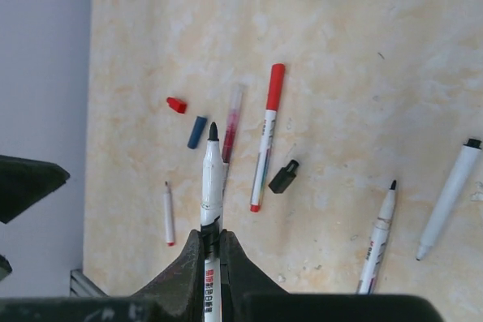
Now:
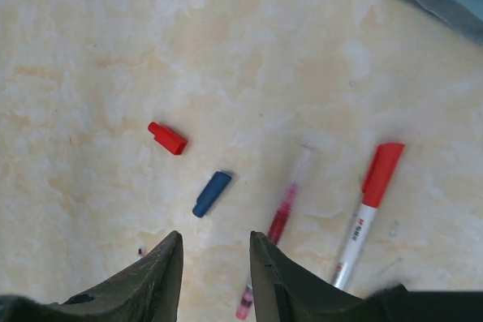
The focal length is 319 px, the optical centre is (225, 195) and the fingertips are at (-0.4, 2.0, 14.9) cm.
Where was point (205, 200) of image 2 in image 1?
[193, 136]
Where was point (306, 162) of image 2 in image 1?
[238, 94]
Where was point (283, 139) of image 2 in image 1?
[229, 85]
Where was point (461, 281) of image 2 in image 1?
[330, 149]
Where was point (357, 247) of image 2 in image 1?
[266, 140]
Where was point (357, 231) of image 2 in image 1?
[264, 128]
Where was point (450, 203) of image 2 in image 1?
[316, 96]
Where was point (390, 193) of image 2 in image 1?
[283, 99]
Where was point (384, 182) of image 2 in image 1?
[276, 92]
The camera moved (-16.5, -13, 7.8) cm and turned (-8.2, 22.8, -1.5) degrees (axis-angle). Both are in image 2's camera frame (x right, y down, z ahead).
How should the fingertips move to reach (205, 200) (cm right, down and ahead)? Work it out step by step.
Match in image 1: (193, 136)
Lens distortion: small
Corrected for the turn = (193, 136) rotated by (8.2, -22.8, 1.5) degrees = (49, 72)
Parallax in x = 49 - 205 = -156 px
Pixels from centre = 49 - 225 = -176 px
Depth = (focal length * move right - pixels from centre * move ahead) / parallax = (319 * (-16.5) - (-176) * 7.8) / (-156) = (-5263.5 - (-1372.8)) / (-156) = -3890.7 / (-156) = 24.9 cm
Right of the camera = (x - centre x) * depth / focal length = (205 - 225) * 24.9 / 319 = -1.6 cm
Down from the camera = (y - centre y) * depth / focal length = (200 - 195) * 24.9 / 319 = 0.4 cm
From the fingertips = (right, down, depth) - fingertips = (-1.6, 0.4, 24.9) - (-0.4, 2.0, 14.9) = (-1.2, -1.6, 10.0) cm
Between the fingers? no
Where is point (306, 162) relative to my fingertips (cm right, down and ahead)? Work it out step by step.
Match in image 1: (238, 94)
Lens distortion: small
Corrected for the turn = (238, 94) rotated by (8.2, -22.8, 1.5) degrees = (106, 30)
Parallax in x = 106 - 306 = -200 px
Pixels from centre = 106 - 225 = -119 px
Depth = (focal length * move right - pixels from centre * move ahead) / parallax = (319 * (-16.5) - (-119) * 7.8) / (-200) = (-5263.5 - (-928.2)) / (-200) = -4335.3 / (-200) = 21.7 cm
Right of the camera = (x - centre x) * depth / focal length = (306 - 225) * 21.7 / 319 = 5.5 cm
Down from the camera = (y - centre y) * depth / focal length = (162 - 195) * 21.7 / 319 = -2.2 cm
From the fingertips = (right, down, depth) - fingertips = (5.5, -2.2, 21.7) - (-0.4, 2.0, 14.9) = (5.9, -4.2, 6.8) cm
Between the fingers? no
